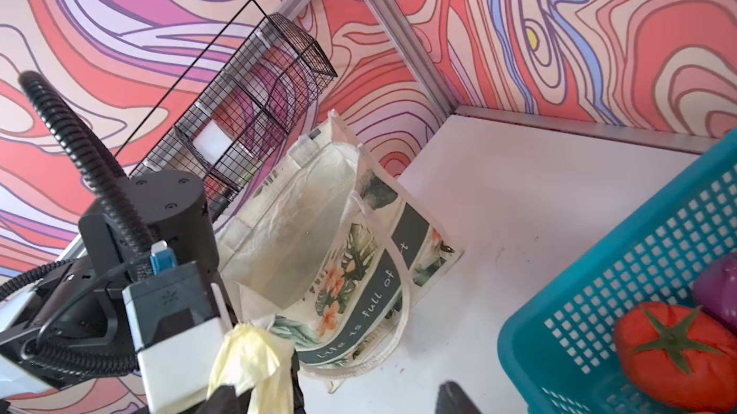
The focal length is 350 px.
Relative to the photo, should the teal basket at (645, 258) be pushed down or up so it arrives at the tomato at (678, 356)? down
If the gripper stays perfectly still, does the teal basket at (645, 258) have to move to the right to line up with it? No.
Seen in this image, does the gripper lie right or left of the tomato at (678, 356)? left
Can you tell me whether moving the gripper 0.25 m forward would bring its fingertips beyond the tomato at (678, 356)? Yes.
